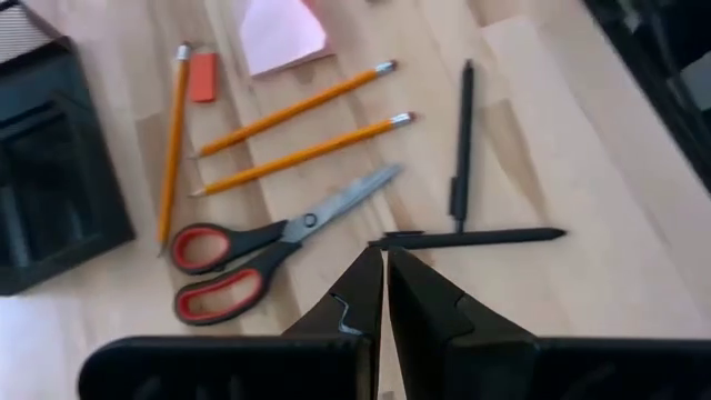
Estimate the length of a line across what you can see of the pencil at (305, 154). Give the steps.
True size ≈ 18.6 cm
Edges: (191, 196), (414, 115)
Size in the image = √((414 − 191)² + (196 − 115)²) = 237 px
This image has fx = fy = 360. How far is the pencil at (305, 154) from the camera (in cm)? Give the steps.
Depth = focal length × true size / size in the image = 360 × 18.6 / 237 = 28.3 cm
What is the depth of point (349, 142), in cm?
28.4
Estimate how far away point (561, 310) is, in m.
0.249
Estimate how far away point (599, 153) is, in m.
0.275
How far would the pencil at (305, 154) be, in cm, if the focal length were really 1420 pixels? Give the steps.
Depth = focal length × true size / size in the image = 1420 × 18.6 / 237 = 111.4 cm
